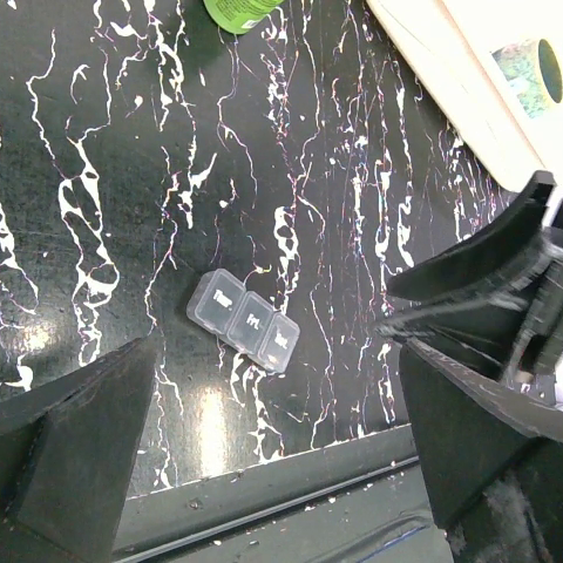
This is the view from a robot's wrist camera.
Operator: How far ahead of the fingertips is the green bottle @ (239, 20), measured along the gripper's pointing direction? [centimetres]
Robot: 29.8
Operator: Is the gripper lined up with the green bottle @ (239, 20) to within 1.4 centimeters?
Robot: No
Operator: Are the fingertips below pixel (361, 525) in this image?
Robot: No
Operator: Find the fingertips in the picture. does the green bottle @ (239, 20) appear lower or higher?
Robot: Higher
